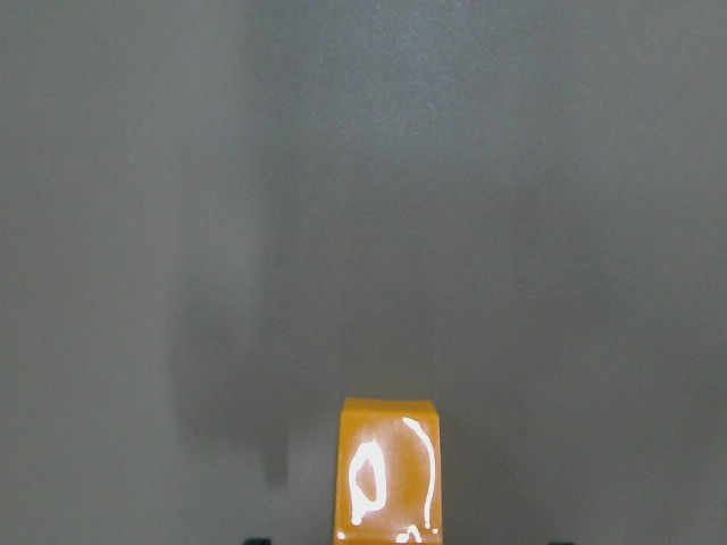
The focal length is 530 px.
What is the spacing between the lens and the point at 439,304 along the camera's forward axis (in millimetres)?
185

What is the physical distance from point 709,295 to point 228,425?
17.5 cm

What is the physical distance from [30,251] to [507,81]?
0.594ft

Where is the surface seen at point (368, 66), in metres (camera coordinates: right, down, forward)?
(0.001, -0.073, 0.187)

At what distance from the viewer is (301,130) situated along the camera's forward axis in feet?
0.614

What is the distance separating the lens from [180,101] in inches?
7.42

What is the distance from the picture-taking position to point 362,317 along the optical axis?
0.185 m

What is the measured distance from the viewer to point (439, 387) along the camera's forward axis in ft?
0.605

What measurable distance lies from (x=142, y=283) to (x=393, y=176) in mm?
97

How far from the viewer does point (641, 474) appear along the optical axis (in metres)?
0.182

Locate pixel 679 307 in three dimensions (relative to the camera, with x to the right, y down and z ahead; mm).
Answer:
(110, 13, 183)

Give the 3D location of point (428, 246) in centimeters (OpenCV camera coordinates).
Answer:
(2.3, -0.8, 18.5)

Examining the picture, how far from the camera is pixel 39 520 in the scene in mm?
186

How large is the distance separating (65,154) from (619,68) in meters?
0.200

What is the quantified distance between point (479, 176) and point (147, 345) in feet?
0.435

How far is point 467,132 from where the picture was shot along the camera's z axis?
0.186 meters

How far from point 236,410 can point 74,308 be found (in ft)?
0.226

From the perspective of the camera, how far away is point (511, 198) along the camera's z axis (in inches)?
7.29
